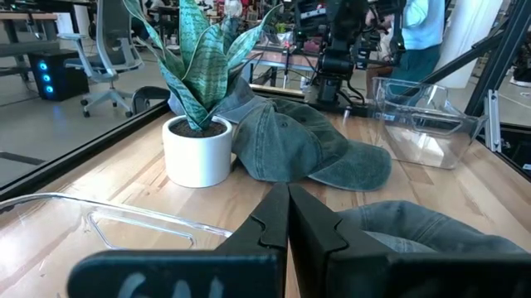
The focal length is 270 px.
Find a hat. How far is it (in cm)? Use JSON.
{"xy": [290, 147], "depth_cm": 37.8}
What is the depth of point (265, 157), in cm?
37.9
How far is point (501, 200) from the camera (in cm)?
39.7
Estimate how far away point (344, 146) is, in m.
0.41
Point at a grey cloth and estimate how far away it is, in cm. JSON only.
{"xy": [416, 230], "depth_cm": 27.1}
